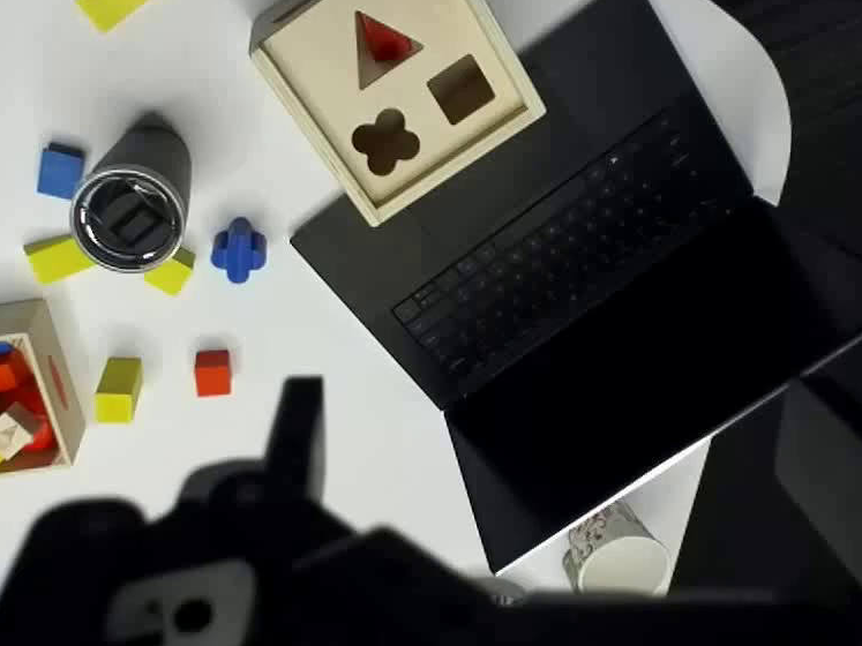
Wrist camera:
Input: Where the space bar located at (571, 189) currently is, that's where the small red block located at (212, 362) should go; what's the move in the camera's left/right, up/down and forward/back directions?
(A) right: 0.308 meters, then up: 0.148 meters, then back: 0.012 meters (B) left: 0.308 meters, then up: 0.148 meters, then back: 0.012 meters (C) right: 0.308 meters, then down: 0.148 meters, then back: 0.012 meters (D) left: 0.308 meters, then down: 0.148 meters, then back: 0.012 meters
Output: A
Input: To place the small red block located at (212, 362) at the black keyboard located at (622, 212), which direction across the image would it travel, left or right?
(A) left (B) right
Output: B
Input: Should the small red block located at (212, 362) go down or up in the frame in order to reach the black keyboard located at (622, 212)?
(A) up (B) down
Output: A
